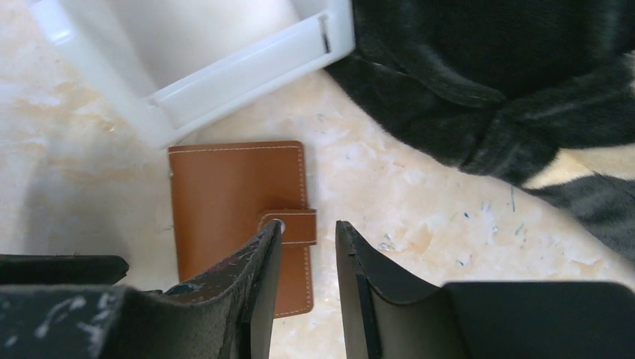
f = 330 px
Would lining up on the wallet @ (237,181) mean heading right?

No.

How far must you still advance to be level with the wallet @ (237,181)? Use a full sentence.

The gripper's remaining advance to be level with the wallet @ (237,181) is 4 cm.

